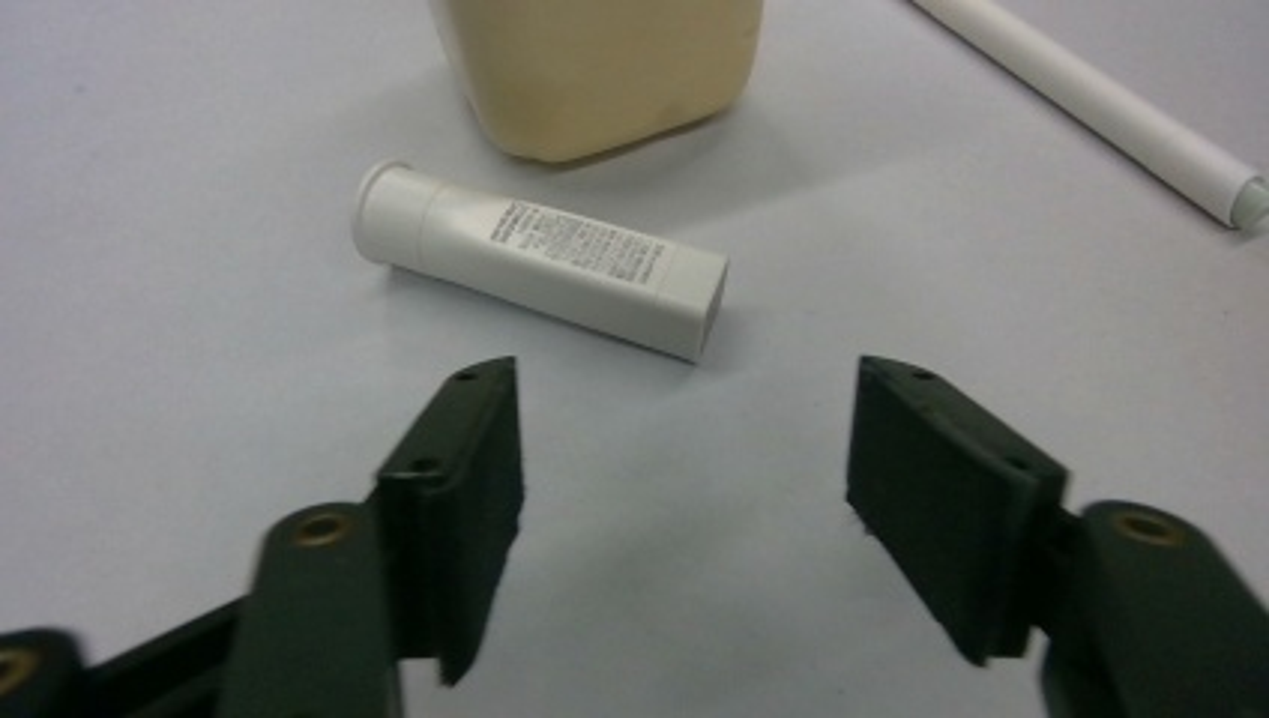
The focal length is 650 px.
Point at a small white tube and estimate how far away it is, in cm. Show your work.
Position in the image: (633, 285)
Opposite edges: (360, 199), (714, 311)
Apparent span = √((714 − 360)² + (311 − 199)²) = 371 px
True span ≈ 8.8 cm
Distance = focal length × true span ÷ apparent span = 650 × 8.8 ÷ 371 = 15.4 cm
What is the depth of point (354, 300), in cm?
16.9
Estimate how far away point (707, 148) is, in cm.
19.6
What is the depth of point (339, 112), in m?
0.213
